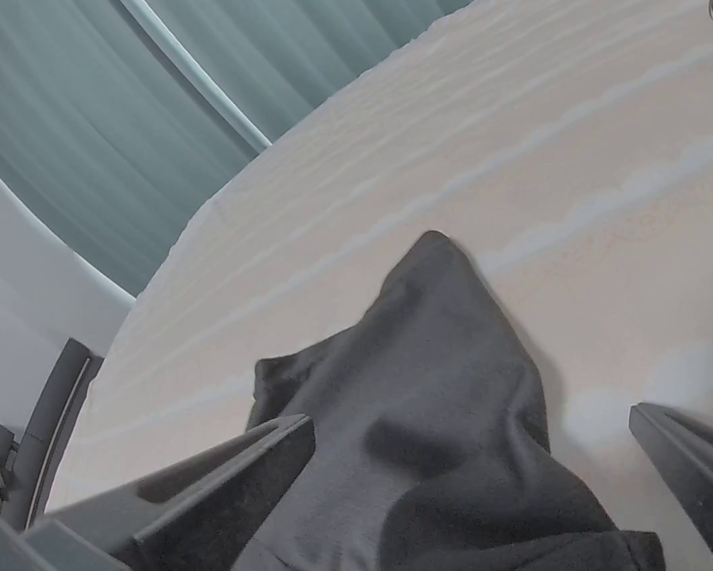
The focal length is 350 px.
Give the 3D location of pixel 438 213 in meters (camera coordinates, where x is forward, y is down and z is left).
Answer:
(0.192, -0.041, -0.046)

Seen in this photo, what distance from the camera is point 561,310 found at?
0.340 feet

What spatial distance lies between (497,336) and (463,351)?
1.2 cm

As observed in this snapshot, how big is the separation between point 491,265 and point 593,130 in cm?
9.4

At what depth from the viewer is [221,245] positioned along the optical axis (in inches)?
22.59

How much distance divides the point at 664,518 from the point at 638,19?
12.71 inches

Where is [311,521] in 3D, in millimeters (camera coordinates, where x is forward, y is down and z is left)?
(120, 86, 21)

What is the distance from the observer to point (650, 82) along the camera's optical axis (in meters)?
0.124

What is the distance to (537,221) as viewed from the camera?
134 mm

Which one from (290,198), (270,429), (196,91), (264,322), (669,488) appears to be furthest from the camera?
(196,91)

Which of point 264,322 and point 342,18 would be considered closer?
point 264,322

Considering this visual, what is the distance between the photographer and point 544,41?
0.243 meters

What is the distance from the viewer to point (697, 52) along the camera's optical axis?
0.106 metres

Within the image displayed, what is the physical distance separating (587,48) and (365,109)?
0.370 metres

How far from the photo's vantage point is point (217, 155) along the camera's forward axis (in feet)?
4.807

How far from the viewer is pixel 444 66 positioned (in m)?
0.392

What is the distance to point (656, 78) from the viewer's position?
0.122 metres

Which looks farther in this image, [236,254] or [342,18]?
[342,18]

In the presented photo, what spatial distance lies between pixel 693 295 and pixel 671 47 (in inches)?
7.26

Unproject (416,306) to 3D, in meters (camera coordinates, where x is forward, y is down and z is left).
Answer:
(0.138, 0.008, -0.023)

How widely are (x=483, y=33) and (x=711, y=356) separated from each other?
0.507 meters

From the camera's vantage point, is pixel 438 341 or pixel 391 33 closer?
pixel 438 341

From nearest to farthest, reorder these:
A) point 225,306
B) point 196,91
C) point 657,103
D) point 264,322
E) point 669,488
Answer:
1. point 669,488
2. point 657,103
3. point 264,322
4. point 225,306
5. point 196,91
